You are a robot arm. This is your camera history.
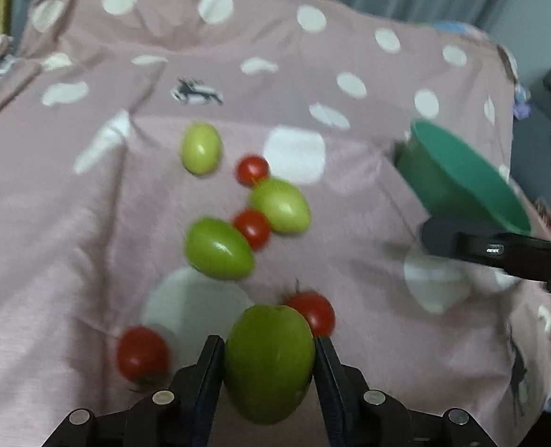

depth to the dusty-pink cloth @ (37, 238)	13.8 cm
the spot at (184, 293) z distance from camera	16.1 cm
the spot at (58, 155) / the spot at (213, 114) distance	17.7 cm
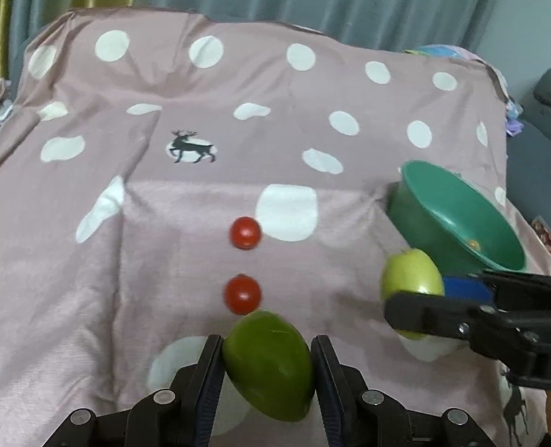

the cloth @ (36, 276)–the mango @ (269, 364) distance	20.9 cm
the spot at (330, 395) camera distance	7.5 cm
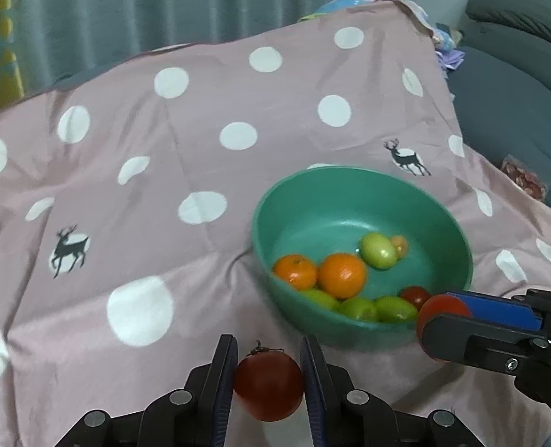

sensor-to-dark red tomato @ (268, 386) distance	9.1 cm
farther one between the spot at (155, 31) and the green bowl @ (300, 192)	The spot at (155, 31)
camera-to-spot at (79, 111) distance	42.2 cm
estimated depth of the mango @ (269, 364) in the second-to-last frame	8.9 cm
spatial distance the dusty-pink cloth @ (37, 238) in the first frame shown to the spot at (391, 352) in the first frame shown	24.8 cm
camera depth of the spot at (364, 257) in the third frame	30.2 cm
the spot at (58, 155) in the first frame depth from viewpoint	20.8 cm
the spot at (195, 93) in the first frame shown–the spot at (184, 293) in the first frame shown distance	29.6 cm
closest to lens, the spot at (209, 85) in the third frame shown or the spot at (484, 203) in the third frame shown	The spot at (484, 203) in the third frame shown
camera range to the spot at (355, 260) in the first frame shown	22.4 cm
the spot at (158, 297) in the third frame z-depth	25.4 cm
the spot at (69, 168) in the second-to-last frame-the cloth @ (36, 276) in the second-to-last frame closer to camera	The cloth @ (36, 276) in the second-to-last frame
